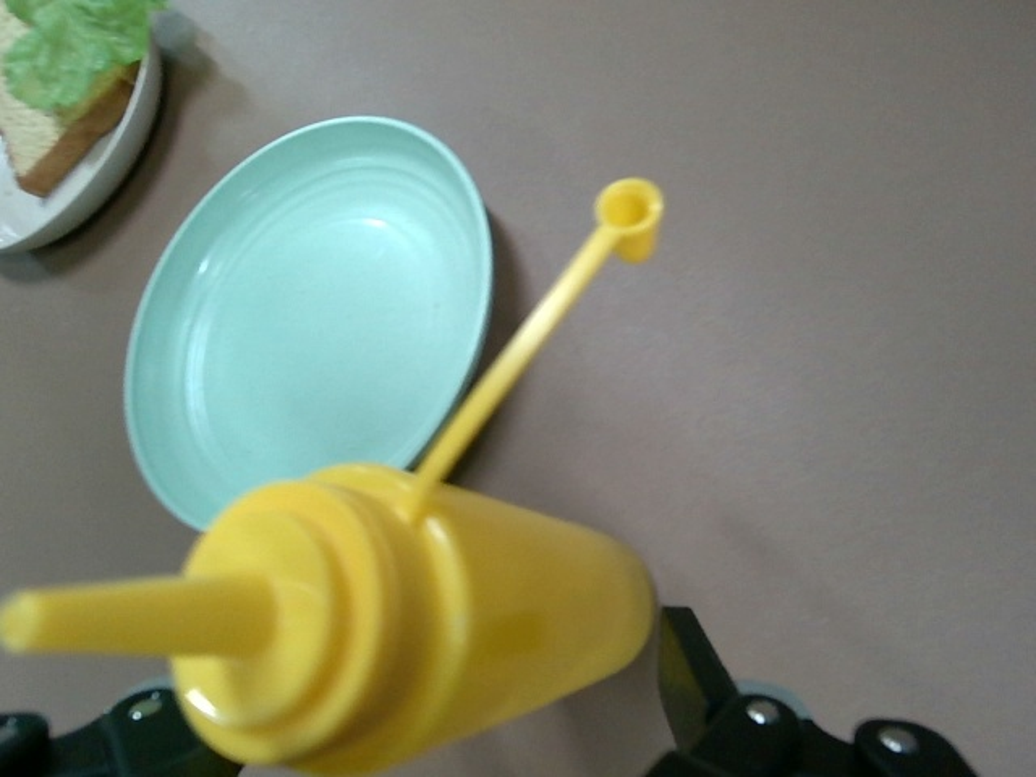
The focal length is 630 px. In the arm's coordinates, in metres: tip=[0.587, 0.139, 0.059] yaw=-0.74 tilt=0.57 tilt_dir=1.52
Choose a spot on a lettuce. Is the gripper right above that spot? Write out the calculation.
Lettuce: at (76, 39)
Going straight down, the gripper lands at: (559, 612)
Error right in the picture ~ -0.285 m
Error up in the picture ~ 0.337 m
Picture right, in the arm's axes = (cos(yaw), sin(yaw)) = (cos(-0.74), sin(-0.74)) = (0.738, -0.674)
Picture up, in the arm's axes = (-sin(yaw), cos(yaw)) = (0.674, 0.738)
Move = error right * picture right + error up * picture up = -0.285 * (0.738, -0.674) + 0.337 * (0.674, 0.738) = (0.017, 0.441) m
Target = tip + move = (0.587, 0.139) + (0.017, 0.441) = (0.604, 0.580) m
Distance to move = sqrt(0.017**2 + 0.441**2) = 0.441 m
Lined up (within 0.02 m)? 0.441 >= 0.02, so no
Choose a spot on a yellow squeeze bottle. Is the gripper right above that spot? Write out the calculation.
Yellow squeeze bottle: at (365, 614)
Going straight down, the gripper lands at: (559, 612)
Error right in the picture ~ 0.025 m (as if seen from straight overhead; perspective puts the point's pixel left of the landing spot)
Error up in the picture ~ 0.004 m
Picture right, in the arm's axes = (cos(yaw), sin(yaw)) = (cos(-0.74), sin(-0.74)) = (0.738, -0.674)
Picture up, in the arm's axes = (-sin(yaw), cos(yaw)) = (0.674, 0.738)
Move = error right * picture right + error up * picture up = 0.025 * (0.738, -0.674) + 0.004 * (0.674, 0.738) = (0.021, -0.014) m
Target = tip + move = (0.587, 0.139) + (0.021, -0.014) = (0.608, 0.125) m
Distance to move = sqrt(0.021**2 + (-0.014)**2) = 0.025 m
Lined up (within 0.02 m)? 0.025 >= 0.02, so no
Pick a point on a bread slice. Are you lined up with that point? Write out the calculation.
Bread slice: at (49, 144)
Going straight down, the gripper lands at: (559, 612)
Error right in the picture ~ -0.334 m
Error up in the picture ~ 0.293 m
Picture right, in the arm's axes = (cos(yaw), sin(yaw)) = (cos(-0.74), sin(-0.74)) = (0.738, -0.674)
Picture up, in the arm's axes = (-sin(yaw), cos(yaw)) = (0.674, 0.738)
Move = error right * picture right + error up * picture up = -0.334 * (0.738, -0.674) + 0.293 * (0.674, 0.738) = (-0.049, 0.441) m
Target = tip + move = (0.587, 0.139) + (-0.049, 0.441) = (0.538, 0.580) m
Distance to move = sqrt((-0.049)**2 + 0.441**2) = 0.444 m
Lined up (within 0.02 m)? 0.444 >= 0.02, so no
